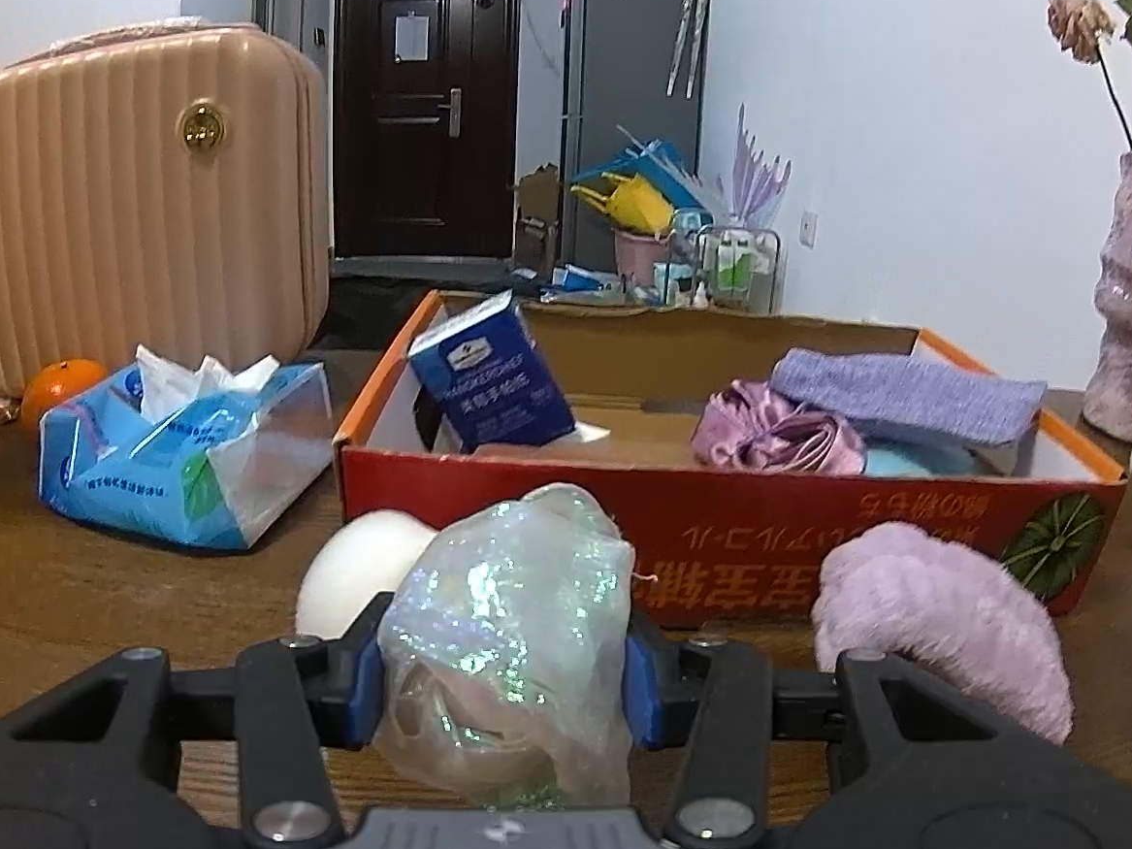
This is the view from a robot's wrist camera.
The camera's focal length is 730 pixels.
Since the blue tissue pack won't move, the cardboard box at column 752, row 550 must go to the left in the image to meet it.
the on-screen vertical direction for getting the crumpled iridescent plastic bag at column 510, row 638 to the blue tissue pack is up
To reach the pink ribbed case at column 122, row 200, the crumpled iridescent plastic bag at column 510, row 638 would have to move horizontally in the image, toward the left.
